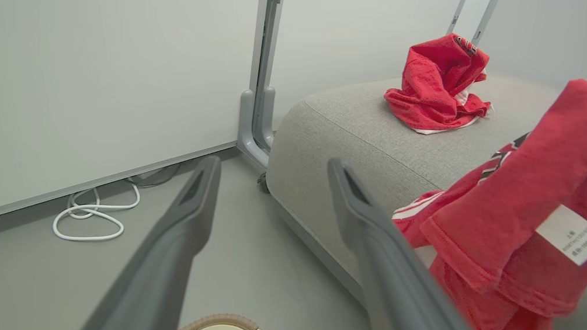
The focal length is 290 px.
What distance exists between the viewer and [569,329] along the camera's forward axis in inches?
11.37

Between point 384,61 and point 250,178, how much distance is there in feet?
2.364

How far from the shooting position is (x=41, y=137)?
504 millimetres

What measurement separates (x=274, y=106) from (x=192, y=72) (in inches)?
11.97

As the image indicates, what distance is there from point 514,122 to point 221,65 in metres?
0.621

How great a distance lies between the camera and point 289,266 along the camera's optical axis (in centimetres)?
63.4

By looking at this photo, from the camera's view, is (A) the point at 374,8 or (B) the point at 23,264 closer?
(B) the point at 23,264

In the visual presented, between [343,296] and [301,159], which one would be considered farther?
[343,296]

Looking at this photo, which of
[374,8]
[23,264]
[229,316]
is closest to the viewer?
[229,316]

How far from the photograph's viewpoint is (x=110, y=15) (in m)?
0.470

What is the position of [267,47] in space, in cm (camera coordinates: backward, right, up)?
(-73.8, -6.8, 31.3)

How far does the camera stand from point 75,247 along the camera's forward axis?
0.569m

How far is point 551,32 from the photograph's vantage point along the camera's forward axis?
3.353 ft

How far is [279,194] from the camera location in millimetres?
608

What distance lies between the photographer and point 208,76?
2.193 feet

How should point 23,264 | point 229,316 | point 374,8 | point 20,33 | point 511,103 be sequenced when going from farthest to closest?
1. point 374,8
2. point 511,103
3. point 23,264
4. point 20,33
5. point 229,316

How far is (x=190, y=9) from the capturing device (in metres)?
0.555

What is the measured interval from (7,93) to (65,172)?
0.190 metres

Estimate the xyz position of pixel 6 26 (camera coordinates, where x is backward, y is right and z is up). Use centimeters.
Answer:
(-38.7, -43.9, 21.0)

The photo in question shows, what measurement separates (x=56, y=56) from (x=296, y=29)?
0.550 metres

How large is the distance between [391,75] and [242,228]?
928 mm

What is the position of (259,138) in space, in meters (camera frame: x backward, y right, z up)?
(-0.894, -0.106, 0.085)
